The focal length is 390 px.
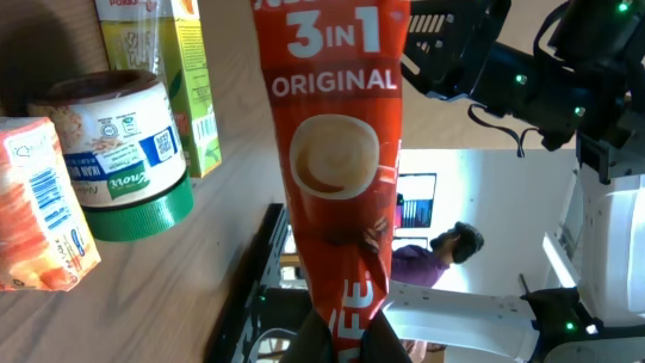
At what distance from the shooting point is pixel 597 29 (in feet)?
0.976

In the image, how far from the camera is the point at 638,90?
0.998ft

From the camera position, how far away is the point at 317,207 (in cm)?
7.7

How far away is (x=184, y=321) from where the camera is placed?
0.371 m

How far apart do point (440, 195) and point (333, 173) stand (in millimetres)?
3450

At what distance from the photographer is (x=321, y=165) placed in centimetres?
7.5

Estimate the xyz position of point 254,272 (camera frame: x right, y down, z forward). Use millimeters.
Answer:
(-92, 125, 531)

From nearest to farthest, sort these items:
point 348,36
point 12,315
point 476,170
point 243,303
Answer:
point 348,36 < point 12,315 < point 243,303 < point 476,170

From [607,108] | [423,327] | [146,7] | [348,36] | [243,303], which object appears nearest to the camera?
[348,36]

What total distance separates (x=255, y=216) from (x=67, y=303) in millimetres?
342

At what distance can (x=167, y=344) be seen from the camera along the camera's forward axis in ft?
1.124

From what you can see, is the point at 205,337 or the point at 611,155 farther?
the point at 205,337

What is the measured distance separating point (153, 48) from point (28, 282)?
0.161 m

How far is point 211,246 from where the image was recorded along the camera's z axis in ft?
1.409

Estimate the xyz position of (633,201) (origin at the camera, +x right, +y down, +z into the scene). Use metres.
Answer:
(0.288, 0.018, 0.341)

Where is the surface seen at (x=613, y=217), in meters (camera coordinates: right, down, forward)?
(0.276, 0.034, 0.351)

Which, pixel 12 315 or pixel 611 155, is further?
pixel 611 155

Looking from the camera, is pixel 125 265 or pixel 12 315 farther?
pixel 125 265

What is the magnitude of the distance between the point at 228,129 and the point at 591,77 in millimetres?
376

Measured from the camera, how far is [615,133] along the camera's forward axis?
0.310 m

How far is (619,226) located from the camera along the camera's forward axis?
0.354 metres

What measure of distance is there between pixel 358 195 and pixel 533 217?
12.726 feet

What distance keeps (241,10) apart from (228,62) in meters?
0.093
